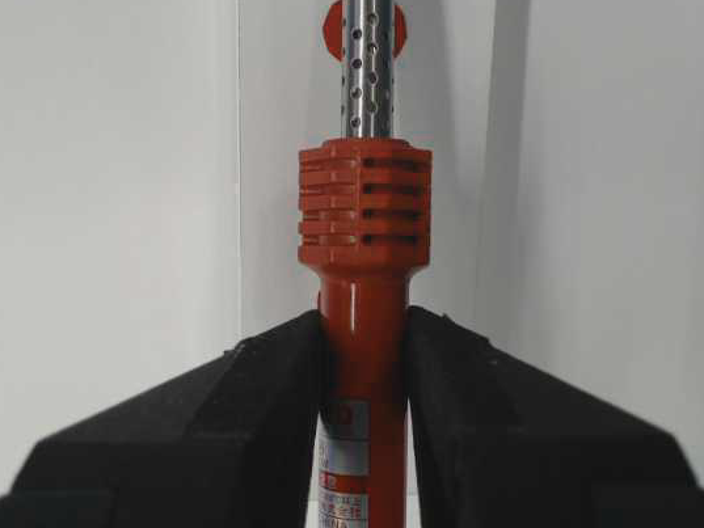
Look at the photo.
The estimated depth of the soldering iron at [361, 265] from the camera is 0.148 m.
Seen from the camera, point [239, 414] lies at a depth of 0.092 m.
Measured in 3D, the distance from point [173, 491] to point [605, 336] is 0.176 m.
From the look of it, point [173, 491] is 0.075 m from the camera.
Of point [682, 250] and point [68, 463], the camera is closer to point [68, 463].
